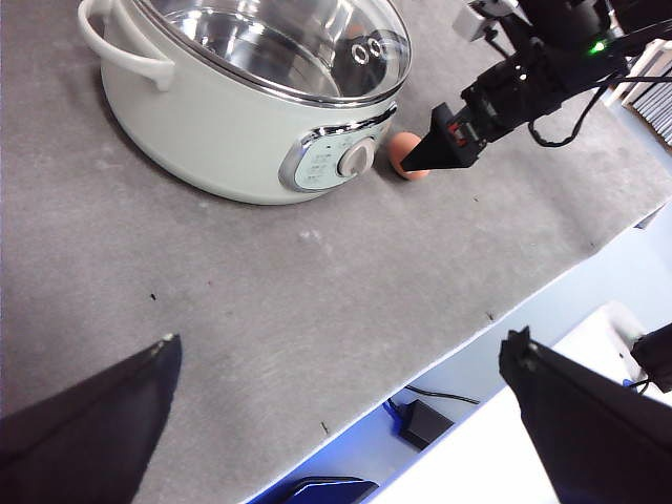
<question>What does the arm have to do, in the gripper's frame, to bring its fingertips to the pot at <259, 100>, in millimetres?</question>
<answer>56 mm left, 55 mm up, 220 mm forward.</answer>
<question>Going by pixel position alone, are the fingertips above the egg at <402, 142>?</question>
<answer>No.</answer>
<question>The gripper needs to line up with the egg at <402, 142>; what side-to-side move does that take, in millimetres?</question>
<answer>65 mm right.</answer>
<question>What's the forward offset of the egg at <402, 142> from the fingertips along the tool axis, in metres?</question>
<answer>About 0.425 m.</answer>
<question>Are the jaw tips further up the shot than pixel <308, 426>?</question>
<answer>Yes.</answer>
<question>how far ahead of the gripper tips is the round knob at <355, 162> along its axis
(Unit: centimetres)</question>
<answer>About 28.0 cm.</answer>
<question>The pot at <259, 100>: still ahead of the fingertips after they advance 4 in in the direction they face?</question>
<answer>Yes.</answer>
